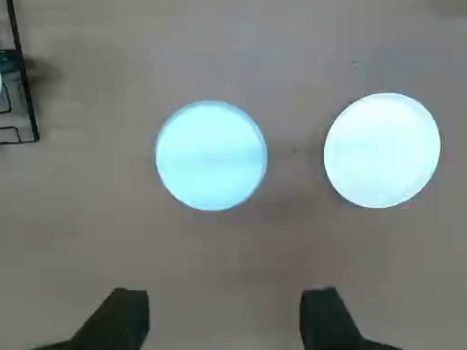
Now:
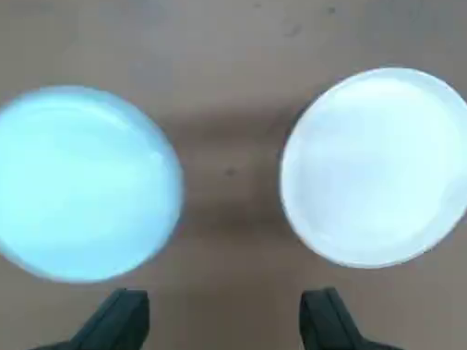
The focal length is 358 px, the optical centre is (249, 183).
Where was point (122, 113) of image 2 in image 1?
[240, 116]
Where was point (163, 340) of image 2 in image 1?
[248, 254]
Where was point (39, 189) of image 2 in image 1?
[194, 156]
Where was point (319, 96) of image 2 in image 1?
[346, 108]
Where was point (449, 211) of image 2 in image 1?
[423, 176]
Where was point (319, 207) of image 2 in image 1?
[345, 172]
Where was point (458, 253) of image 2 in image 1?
[431, 205]
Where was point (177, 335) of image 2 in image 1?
[257, 252]
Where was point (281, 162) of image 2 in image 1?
[324, 145]
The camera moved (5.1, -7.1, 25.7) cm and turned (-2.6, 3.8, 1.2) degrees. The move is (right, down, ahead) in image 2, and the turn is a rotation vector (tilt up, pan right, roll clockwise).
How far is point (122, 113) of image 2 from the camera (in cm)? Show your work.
In image 1: (240, 116)
Lens distortion: small
Corrected for the turn = (240, 116) rotated by (2.6, -3.8, -1.2) degrees = (214, 99)
Disparity in x = 214 - 122 = 92 px
Pixels from centre = 214 - 249 = -35 px
Depth = (focal length × move right - pixels from centre × move ahead) / disparity = (358 × 5.1 - (-35) × 25.7) / 92 = (1825.8 - (-899.5)) / 92 = 2725.3 / 92 = 29.6 cm
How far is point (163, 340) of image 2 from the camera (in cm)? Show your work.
In image 1: (248, 254)
Lens distortion: small
Corrected for the turn = (248, 254) rotated by (2.6, -3.8, -1.2) degrees = (226, 238)
Disparity in y = 238 - 340 = -102 px
Pixels from centre = 238 - 183 = 55 px
Depth = (focal length × move down - pixels from centre × move ahead) / disparity = (358 × (-7.1) - 55 × 25.7) / (-102) = (-2541.8 - 1413.5) / (-102) = -3955.3 / (-102) = 38.8 cm
